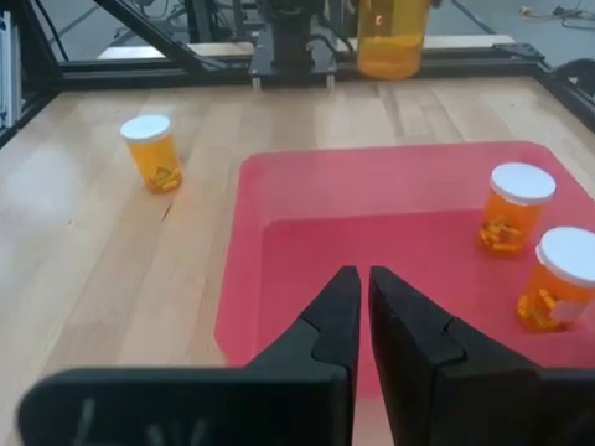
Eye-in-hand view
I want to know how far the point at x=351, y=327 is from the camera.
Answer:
~6.7 centimeters
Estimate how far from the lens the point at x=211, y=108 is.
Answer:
~54.9 centimeters
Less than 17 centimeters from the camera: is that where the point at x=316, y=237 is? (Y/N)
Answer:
N
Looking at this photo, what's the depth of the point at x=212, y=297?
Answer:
~30.8 centimeters
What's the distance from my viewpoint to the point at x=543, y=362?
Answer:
~21.4 centimeters
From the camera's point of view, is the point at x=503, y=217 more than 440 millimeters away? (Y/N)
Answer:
N
